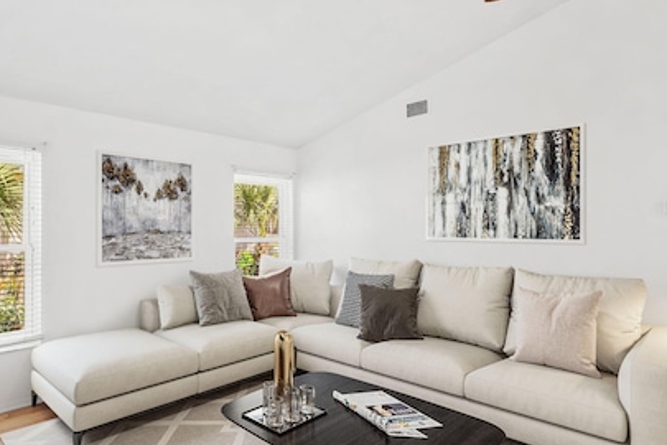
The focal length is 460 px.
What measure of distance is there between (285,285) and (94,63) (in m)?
2.46

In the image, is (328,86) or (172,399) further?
(328,86)

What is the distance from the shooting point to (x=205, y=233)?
4.56 metres

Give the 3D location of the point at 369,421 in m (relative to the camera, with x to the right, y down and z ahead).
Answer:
(0.17, 0.95, 2.16)

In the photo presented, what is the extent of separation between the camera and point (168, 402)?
3098 mm

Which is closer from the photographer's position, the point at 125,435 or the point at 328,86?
the point at 125,435

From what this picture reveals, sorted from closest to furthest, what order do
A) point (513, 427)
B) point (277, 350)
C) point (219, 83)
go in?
1. point (277, 350)
2. point (513, 427)
3. point (219, 83)

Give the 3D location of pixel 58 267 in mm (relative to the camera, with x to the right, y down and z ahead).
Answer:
(-2171, 360, 3535)

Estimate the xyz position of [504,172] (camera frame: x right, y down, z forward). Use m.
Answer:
(1.39, -0.41, 3.74)

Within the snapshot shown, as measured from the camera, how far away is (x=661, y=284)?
3069 mm

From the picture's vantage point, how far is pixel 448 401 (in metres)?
2.94

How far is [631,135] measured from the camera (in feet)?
10.5

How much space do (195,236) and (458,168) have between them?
2.57 m

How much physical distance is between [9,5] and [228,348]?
8.36 feet

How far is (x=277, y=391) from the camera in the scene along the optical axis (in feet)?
7.33

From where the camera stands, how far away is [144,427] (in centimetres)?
304

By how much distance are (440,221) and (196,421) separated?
2569 mm

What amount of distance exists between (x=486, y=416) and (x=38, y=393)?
3.08m

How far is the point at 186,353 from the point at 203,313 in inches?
24.7

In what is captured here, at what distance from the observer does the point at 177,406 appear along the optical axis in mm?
3401

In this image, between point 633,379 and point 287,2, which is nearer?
point 633,379

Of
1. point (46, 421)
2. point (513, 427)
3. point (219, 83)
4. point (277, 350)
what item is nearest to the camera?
point (277, 350)

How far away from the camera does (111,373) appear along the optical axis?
2.80 meters
